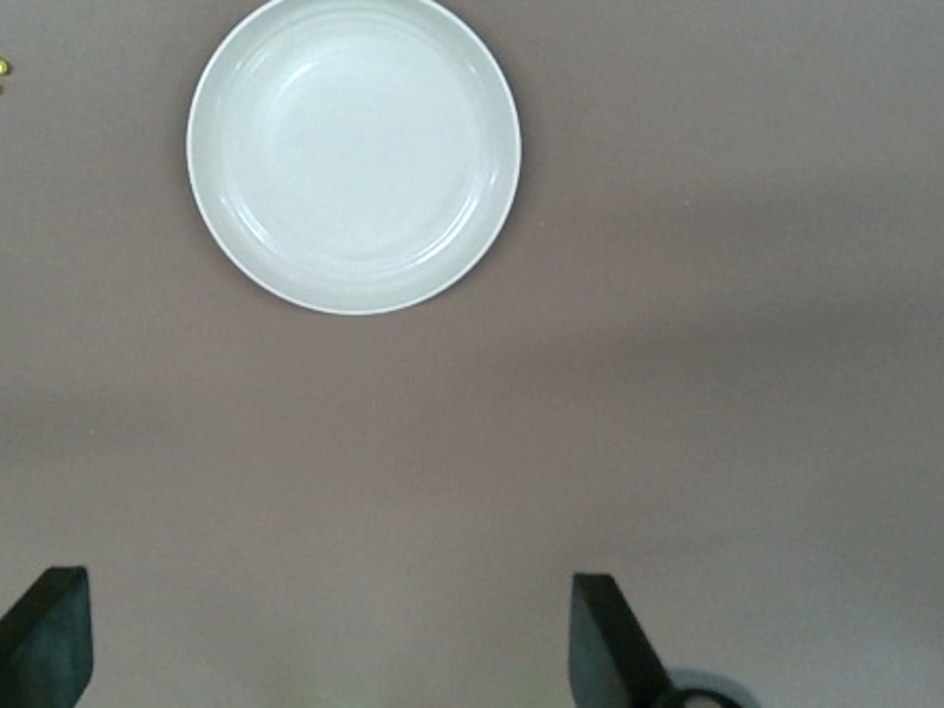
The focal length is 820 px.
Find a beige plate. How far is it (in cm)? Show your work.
Position in the image: (355, 148)
Opposite edges: (205, 222), (504, 73)
Span in the image = sqrt((504 - 205)**2 + (222 - 73)**2) = 334 px
Actual span ~ 20.0 cm
Distance from the camera = focal length * actual span / span in the image = 820 * 20.0 / 334 = 49.1 cm
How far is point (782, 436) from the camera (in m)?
0.564
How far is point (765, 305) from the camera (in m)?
0.537
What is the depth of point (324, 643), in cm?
61.6
